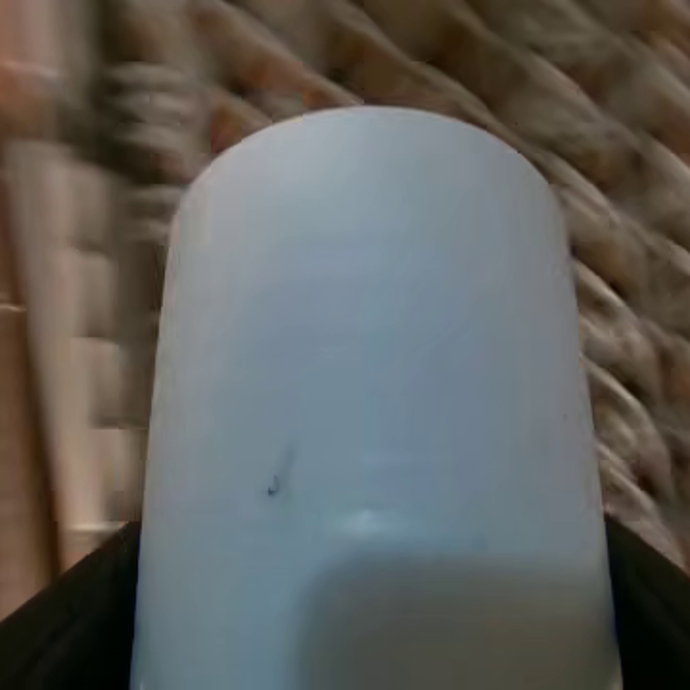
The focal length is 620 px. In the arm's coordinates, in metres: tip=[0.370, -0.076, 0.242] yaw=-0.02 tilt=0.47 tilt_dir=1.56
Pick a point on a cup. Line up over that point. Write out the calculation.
Cup: at (365, 345)
Where the gripper would land: (357, 570)
Offset right in the picture ≈ 0.001 m
Offset up in the picture ≈ 0.033 m
Picture right, in the arm's axes = (cos(yaw), sin(yaw)) = (cos(-0.02), sin(-0.02)) = (1.000, -0.020)
Picture up, in the arm's axes = (-sin(yaw), cos(yaw)) = (0.020, 1.000)
Move = offset right × picture right + offset up × picture up = 0.001 × (1.000, -0.020) + 0.033 × (0.020, 1.000) = (0.002, 0.033) m
Goal = tip + move = (0.370, -0.076) + (0.002, 0.033) = (0.372, -0.043) m
Distance to move = √(0.002² + 0.033²) = 0.033 m
Lined up to begin with (within 0.02 m)? 0.033 ≥ 0.02, so no
